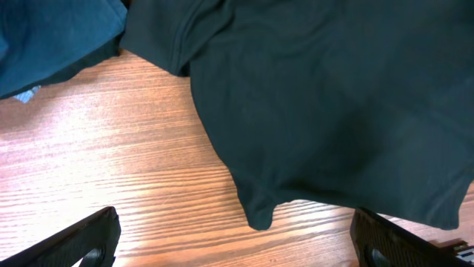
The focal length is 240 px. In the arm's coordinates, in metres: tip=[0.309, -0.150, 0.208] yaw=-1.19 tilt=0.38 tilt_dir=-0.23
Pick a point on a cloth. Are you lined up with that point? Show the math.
Cloth: pixel (333, 80)
Going straight down, the gripper lands at: (197, 135)
Gap right in the picture ≈ 0.191 m
Gap up in the picture ≈ 0.074 m
Picture right, in the arm's axes = (cos(yaw), sin(yaw)) = (cos(-1.19), sin(-1.19)) = (0.372, -0.928)
Picture up, in the arm's axes = (-sin(yaw), cos(yaw)) = (0.928, 0.372)
Move = gap right × picture right + gap up × picture up = 0.191 × (0.372, -0.928) + 0.074 × (0.928, 0.372) = (0.140, -0.150) m
Target = tip + move = (0.309, -0.150) + (0.140, -0.150) = (0.449, -0.300) m
Length of the move = √(0.140² + (-0.150)²) = 0.205 m
Lined up (within 0.02 m)? 0.205 ≥ 0.02, so no
